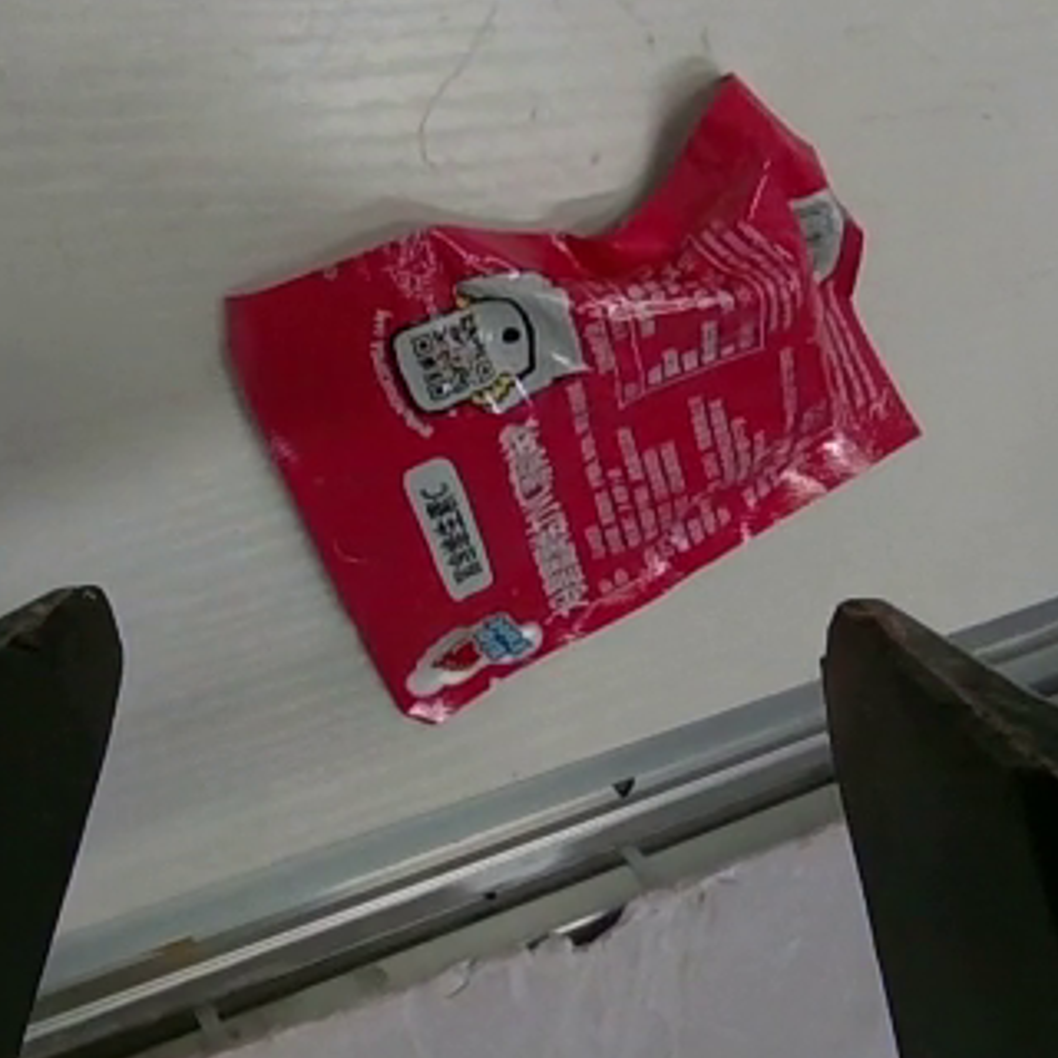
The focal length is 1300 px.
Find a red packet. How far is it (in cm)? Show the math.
Location: (530, 424)
Endpoints: (305, 524), (857, 260)
Apparent size = √((857 − 305)² + (524 − 260)²) = 612 px
True size ≈ 9.8 cm
Distance = focal length × true size ÷ apparent size = 1300 × 9.8 ÷ 612 = 20.8 cm
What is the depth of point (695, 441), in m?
0.211
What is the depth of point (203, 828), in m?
0.216
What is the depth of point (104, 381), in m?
0.174
